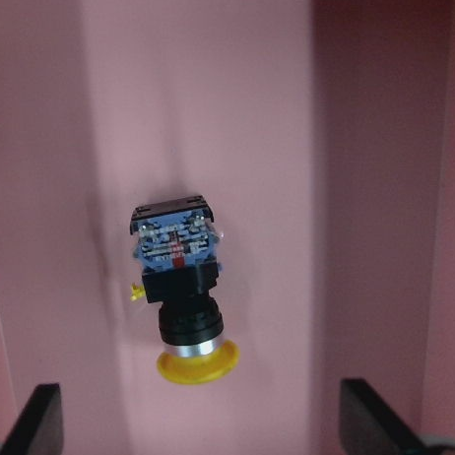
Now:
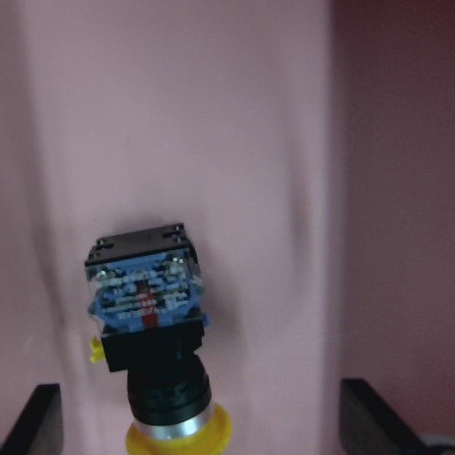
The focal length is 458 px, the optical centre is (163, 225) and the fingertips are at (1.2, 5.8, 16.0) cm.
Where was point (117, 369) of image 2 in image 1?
[154, 301]
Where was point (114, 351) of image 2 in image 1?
[152, 286]
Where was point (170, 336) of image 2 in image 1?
[193, 274]
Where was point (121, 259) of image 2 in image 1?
[158, 215]
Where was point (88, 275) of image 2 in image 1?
[131, 230]
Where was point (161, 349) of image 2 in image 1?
[186, 284]
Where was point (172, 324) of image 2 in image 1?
[195, 265]
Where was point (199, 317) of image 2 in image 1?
[215, 261]
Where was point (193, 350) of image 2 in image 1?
[210, 288]
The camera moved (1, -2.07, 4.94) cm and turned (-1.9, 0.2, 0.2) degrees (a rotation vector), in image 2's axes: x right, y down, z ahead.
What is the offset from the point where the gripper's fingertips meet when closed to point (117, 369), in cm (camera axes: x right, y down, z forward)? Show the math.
In image 1: (154, 301)
Lens distortion: small
Without the rotation = (154, 301) rotated by (1.9, -0.2, -0.2) degrees = (153, 286)
Disparity in y = 286 − 369 = -83 px
Pixels from centre = 286 − 225 = 61 px
Depth = (focal length × move down − pixels from centre × move ahead) / disparity = (458 × (-2.07) − 61 × 4.94) / (-83) = (-948.06 − 301.34) / (-83) = -1249.4 / (-83) = 15.1 cm
Right of the camera = (x − centre x) × depth / focal length = (117 − 163) × 15.1 / 458 = -1.5 cm
Down from the camera = (y − centre y) × depth / focal length = (369 − 225) × 15.1 / 458 = 4.7 cm
From the fingertips = (right, down, depth) − fingertips = (-1.5, 4.7, 15.1) − (1.2, 5.8, 16.0) = (-2.7, -1.1, -0.9) cm
Between the fingers? maybe
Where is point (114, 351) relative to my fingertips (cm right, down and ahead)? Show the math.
In image 1: (152, 286)
Lens distortion: small
Without the rotation = (152, 286) rotated by (1.9, -0.2, -0.2) degrees = (151, 271)
Disparity in y = 271 − 351 = -80 px
Pixels from centre = 271 − 225 = 46 px
Depth = (focal length × move down − pixels from centre × move ahead) / disparity = (458 × (-2.07) − 46 × 4.94) / (-80) = (-948.06 − 227.24) / (-80) = -1175.3 / (-80) = 14.7 cm
Right of the camera = (x − centre x) × depth / focal length = (114 − 163) × 14.7 / 458 = -1.6 cm
Down from the camera = (y − centre y) × depth / focal length = (351 − 225) × 14.7 / 458 = 4.0 cm
From the fingertips = (right, down, depth) − fingertips = (-1.6, 4.0, 14.7) − (1.2, 5.8, 16.0) = (-2.8, -1.8, -1.3) cm
Between the fingers? no
